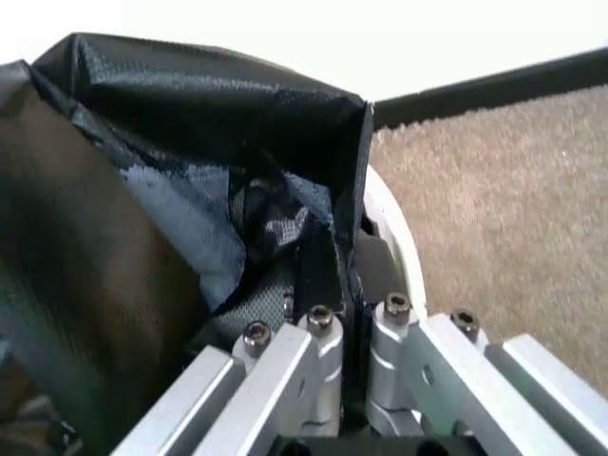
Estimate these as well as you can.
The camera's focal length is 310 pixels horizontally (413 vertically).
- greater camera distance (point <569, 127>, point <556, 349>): Point <569, 127>.
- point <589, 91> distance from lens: 482 millimeters.
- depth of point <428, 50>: 466 millimeters.
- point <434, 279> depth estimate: 451 millimeters.
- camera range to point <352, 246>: 114 millimeters.
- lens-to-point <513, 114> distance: 507 millimeters.
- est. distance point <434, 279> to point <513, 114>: 258 millimeters.
